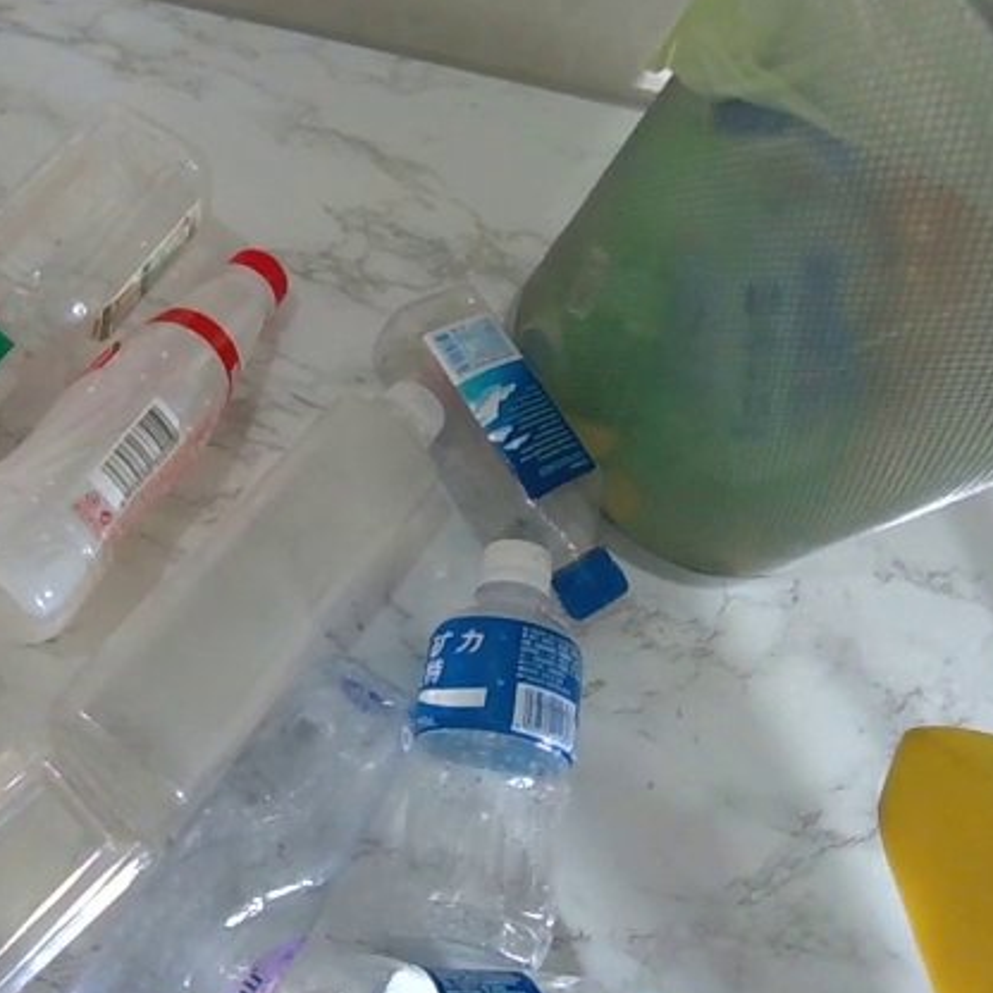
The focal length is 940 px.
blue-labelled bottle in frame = yes
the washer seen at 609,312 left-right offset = not in frame
